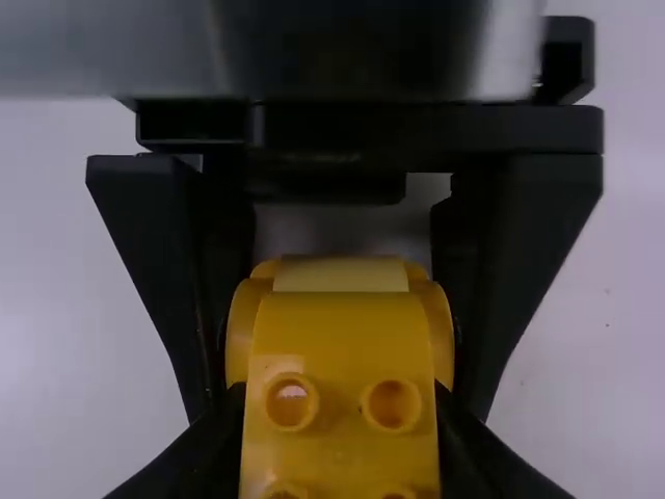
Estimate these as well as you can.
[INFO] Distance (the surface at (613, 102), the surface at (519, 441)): 13.8 centimeters
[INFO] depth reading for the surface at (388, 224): 14.4 centimeters
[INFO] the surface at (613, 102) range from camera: 16.3 centimeters
